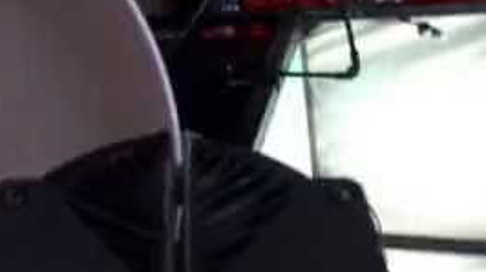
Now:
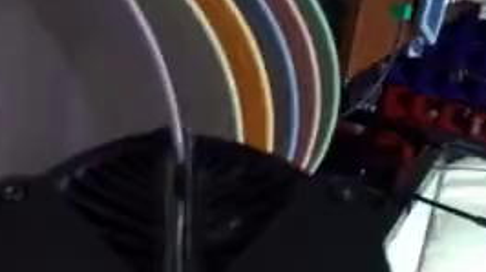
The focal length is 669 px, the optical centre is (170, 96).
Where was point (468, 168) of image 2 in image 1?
[324, 33]
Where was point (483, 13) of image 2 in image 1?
out of view
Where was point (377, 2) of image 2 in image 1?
out of view
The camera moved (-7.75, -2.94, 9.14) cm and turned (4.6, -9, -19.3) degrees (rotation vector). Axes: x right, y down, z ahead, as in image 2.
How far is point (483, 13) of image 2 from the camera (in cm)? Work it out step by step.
Match in image 1: out of view, so can't triangulate
Estimated depth ≈ 457.4 cm
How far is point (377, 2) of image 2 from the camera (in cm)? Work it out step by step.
Match in image 1: out of view, so can't triangulate
Estimated depth ≈ 154.4 cm
